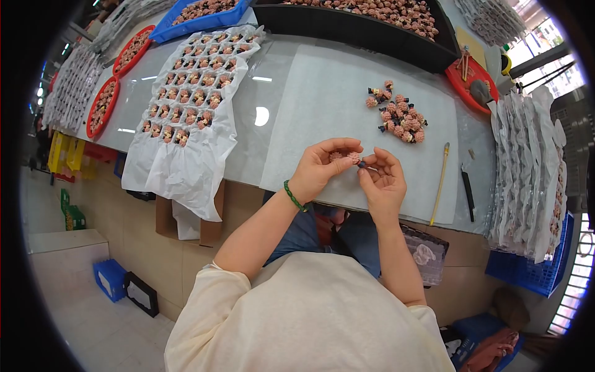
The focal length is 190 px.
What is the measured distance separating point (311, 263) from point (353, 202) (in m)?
0.13

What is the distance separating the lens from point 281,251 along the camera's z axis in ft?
1.55

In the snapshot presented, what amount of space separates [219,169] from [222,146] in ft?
0.17

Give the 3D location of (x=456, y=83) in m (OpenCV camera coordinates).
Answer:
(0.372, -0.259, 0.325)

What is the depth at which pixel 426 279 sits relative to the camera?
0.84m

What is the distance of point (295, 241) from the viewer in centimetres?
48.0

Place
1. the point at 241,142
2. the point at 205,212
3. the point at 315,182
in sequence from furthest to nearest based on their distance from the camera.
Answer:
the point at 241,142, the point at 205,212, the point at 315,182

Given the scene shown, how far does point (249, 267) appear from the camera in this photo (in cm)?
27.8

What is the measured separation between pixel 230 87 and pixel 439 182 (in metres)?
0.45

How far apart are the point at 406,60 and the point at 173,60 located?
0.59 meters

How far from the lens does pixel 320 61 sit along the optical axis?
1.142ft

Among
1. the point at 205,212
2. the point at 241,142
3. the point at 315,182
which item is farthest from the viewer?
the point at 241,142

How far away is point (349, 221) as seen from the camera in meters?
0.55

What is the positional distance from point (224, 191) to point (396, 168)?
986mm

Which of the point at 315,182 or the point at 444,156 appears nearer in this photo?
the point at 315,182

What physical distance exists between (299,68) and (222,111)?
0.598 ft

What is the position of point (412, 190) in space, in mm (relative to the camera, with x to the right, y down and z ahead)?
(194, 10, 326)

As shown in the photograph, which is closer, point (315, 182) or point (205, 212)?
point (315, 182)

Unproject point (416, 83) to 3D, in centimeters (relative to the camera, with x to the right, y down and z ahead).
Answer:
(24.6, -23.8, 34.9)

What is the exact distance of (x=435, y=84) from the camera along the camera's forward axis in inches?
13.67

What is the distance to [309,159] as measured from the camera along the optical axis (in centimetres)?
27.4

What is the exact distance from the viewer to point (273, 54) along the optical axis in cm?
34.9

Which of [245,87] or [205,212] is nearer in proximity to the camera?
[205,212]
